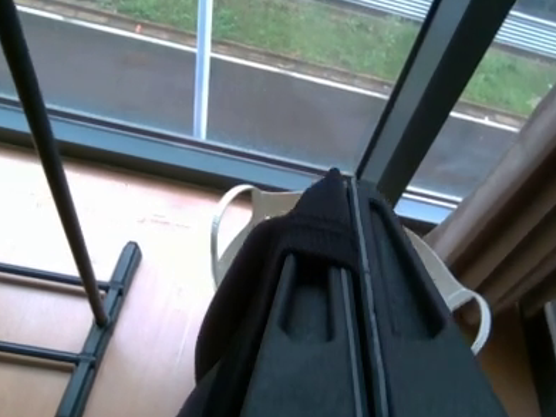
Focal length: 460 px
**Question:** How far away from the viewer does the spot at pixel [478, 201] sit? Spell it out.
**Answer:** Eighty-nine centimetres

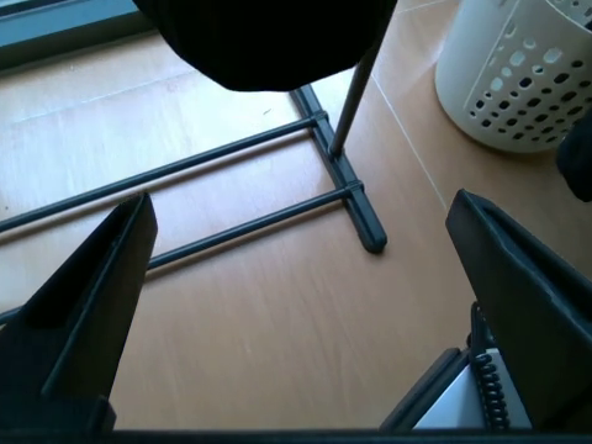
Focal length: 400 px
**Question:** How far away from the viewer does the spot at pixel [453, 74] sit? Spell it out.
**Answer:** Seventy-nine centimetres

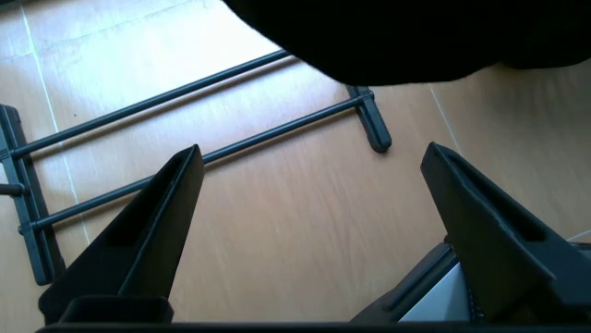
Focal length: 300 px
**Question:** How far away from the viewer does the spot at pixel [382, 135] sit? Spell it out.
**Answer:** Sixty-four centimetres

